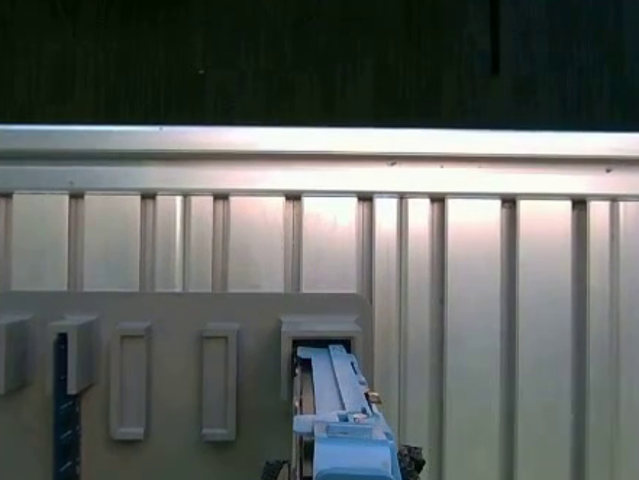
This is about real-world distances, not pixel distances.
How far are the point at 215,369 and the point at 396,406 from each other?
0.329 feet

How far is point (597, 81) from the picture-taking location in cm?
115.7

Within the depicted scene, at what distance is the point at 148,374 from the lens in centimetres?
29.5

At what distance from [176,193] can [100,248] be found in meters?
0.051

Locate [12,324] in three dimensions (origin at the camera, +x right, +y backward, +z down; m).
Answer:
(-0.155, -0.283, 0.042)

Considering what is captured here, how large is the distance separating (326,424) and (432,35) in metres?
1.110

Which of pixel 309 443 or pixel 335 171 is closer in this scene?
pixel 309 443

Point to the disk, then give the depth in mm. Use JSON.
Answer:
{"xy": [341, 432], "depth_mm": 143}

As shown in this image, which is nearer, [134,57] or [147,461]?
[147,461]

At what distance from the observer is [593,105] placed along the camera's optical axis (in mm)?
1154

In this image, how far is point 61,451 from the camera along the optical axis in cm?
27.8

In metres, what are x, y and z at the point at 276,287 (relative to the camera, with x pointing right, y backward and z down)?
(-0.024, -0.311, 0.026)

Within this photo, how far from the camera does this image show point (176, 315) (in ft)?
0.984

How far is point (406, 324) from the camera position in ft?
1.033

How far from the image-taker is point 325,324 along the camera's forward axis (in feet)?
0.942

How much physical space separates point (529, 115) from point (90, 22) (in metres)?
0.887

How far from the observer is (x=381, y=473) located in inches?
4.96

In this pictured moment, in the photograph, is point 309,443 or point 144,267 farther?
point 144,267
